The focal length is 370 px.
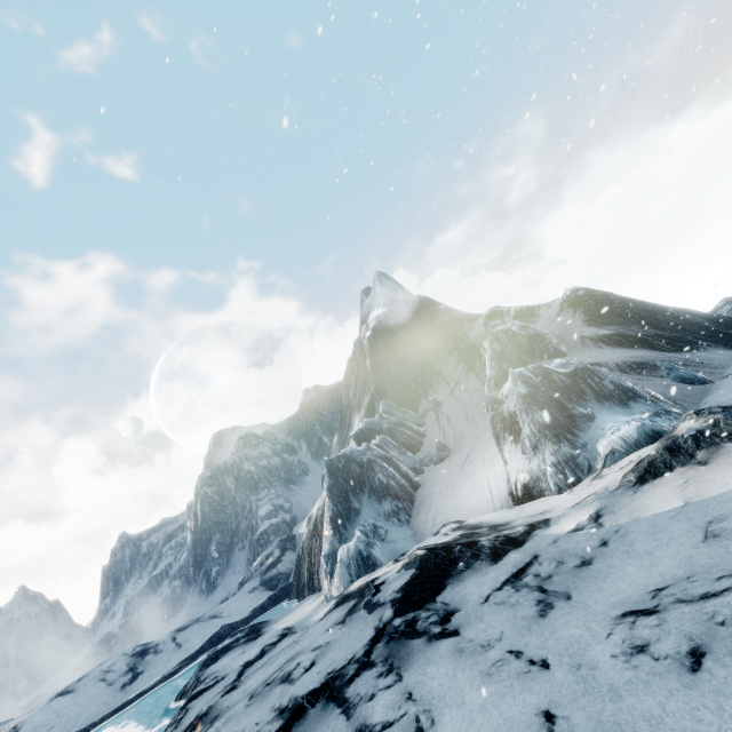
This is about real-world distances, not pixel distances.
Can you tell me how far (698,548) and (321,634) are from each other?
10.6 meters

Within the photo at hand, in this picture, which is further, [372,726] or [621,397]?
[621,397]

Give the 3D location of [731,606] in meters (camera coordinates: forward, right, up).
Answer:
(4.71, 4.70, -3.10)

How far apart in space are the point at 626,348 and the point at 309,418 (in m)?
63.1

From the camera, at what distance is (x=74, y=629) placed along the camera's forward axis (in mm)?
71625

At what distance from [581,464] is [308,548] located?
69.1 feet

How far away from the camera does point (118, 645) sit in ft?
169

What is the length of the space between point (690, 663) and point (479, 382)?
29691 mm

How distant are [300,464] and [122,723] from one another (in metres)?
48.0

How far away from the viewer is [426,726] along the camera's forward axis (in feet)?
18.4

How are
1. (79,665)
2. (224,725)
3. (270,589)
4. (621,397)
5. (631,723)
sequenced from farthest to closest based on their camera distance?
(79,665), (270,589), (621,397), (224,725), (631,723)

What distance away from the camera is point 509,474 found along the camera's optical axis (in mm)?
18547

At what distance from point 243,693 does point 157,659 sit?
27360 mm

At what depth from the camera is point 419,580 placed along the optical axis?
10.6 metres

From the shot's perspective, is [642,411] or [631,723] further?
[642,411]

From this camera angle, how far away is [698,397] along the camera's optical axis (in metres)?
17.9

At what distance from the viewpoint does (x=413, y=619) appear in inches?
353

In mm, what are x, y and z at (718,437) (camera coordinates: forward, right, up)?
(9438, 9098, -1843)

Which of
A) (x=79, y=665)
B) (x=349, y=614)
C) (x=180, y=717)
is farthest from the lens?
(x=79, y=665)

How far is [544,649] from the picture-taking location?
5.98 metres

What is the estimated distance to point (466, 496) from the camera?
20.2 meters

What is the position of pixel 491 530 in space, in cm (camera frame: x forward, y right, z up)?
(1353, 463, -607)
